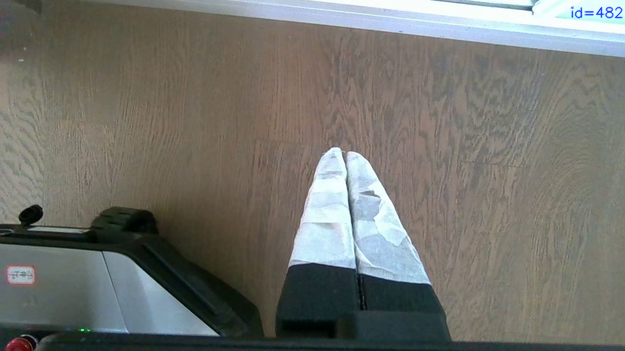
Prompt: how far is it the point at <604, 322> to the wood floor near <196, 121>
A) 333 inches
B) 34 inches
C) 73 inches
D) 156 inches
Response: B

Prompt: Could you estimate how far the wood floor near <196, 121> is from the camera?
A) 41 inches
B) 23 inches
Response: B

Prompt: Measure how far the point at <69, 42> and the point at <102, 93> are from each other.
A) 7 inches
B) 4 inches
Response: B

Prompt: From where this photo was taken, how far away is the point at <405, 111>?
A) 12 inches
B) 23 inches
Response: B

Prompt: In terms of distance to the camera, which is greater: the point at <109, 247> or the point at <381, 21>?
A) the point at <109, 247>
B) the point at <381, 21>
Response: B

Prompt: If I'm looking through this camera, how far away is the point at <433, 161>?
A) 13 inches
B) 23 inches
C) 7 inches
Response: B

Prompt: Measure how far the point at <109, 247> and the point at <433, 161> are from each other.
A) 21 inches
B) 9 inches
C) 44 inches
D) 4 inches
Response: A

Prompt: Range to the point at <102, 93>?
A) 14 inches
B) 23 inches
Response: B

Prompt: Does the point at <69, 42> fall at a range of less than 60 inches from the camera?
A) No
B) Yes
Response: B

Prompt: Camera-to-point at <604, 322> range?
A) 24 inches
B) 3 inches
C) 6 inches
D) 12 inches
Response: A

